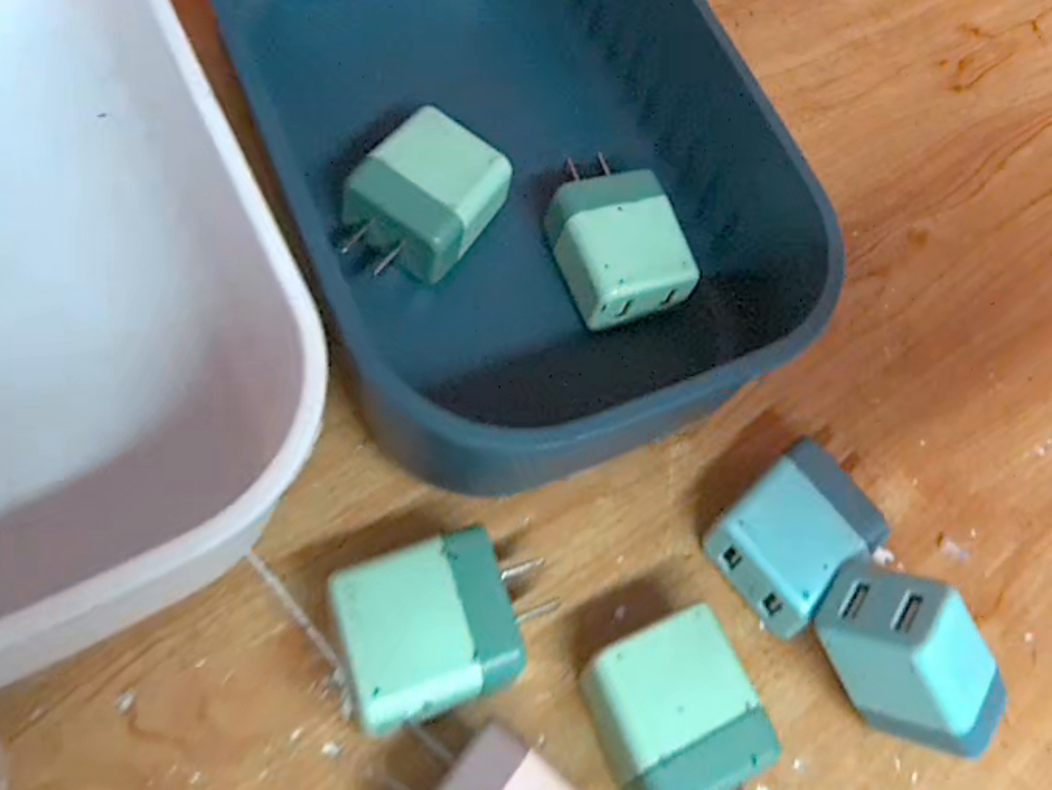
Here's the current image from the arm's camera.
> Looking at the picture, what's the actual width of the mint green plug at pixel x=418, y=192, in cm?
4.5 cm
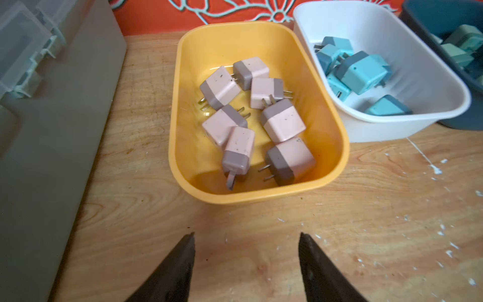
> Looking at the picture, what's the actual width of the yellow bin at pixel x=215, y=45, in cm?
16.2 cm
